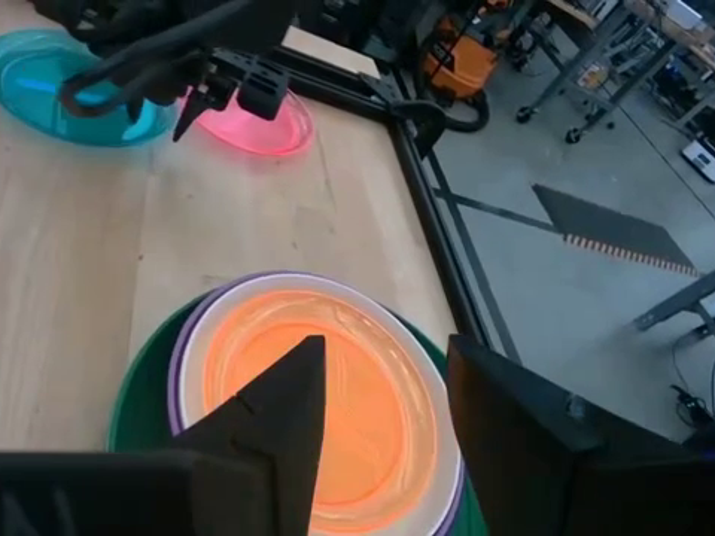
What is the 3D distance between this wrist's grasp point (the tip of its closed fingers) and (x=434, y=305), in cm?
37.6

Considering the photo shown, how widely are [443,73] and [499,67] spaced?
1467 millimetres

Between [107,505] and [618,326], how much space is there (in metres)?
2.773

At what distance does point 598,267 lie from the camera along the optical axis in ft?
9.076

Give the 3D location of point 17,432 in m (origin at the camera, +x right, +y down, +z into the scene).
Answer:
(-0.181, 0.087, 0.244)

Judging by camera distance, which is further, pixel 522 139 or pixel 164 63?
pixel 522 139

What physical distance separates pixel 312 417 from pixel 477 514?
262mm

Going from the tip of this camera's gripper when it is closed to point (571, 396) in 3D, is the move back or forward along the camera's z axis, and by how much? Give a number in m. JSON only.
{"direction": "back", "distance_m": 0.034}

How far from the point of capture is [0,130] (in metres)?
0.355

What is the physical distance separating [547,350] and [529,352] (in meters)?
0.122

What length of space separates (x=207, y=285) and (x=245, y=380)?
4.34 inches

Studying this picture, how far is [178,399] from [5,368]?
0.113 metres

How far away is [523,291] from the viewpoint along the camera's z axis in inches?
88.42

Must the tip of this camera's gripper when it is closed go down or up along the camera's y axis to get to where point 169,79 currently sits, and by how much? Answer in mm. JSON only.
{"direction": "up", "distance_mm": 147}

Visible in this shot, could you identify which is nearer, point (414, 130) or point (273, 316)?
point (273, 316)

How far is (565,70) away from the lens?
3549 mm

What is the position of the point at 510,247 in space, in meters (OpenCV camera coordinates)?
(0.760, -0.100, 2.428)

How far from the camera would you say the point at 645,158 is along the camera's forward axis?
181.72 inches

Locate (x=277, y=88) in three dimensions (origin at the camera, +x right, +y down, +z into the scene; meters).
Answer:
(-0.063, -0.141, 0.374)

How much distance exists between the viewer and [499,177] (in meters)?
2.873

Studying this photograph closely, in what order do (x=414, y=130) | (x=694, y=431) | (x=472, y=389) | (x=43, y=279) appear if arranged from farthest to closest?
(x=694, y=431) > (x=414, y=130) > (x=43, y=279) > (x=472, y=389)

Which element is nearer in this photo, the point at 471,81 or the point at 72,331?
the point at 72,331

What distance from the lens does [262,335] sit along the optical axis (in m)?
0.303

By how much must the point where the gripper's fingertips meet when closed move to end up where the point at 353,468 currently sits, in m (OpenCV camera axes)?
(-0.008, 0.097, 0.169)

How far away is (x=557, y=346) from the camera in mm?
2100

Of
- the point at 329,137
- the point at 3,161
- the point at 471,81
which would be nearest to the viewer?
the point at 3,161

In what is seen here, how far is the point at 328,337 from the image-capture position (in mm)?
333
